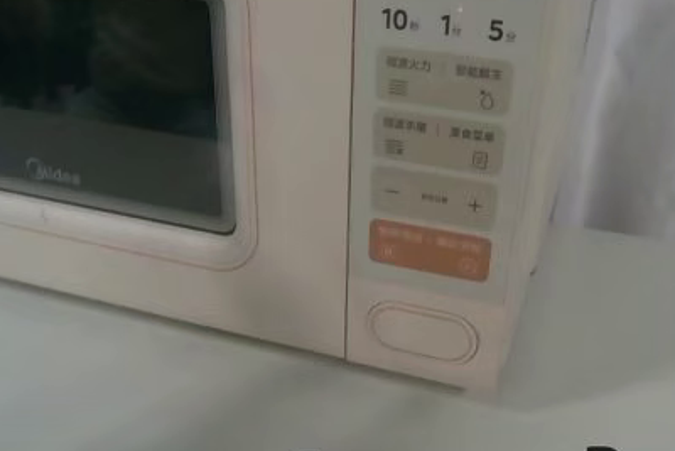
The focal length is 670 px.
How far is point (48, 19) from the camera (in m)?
0.323
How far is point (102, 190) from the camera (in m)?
0.363
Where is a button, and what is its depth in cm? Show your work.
Pixel: (415, 330)
Edge pixels: (371, 321), (477, 342)
Apparent span = √((477 − 371)² + (342 − 321)²) = 108 px
Actual span ≈ 5.5 cm
Distance from the camera = focal length × actual span ÷ apparent span = 670 × 5.5 ÷ 108 = 34.1 cm
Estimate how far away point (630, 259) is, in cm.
52.0
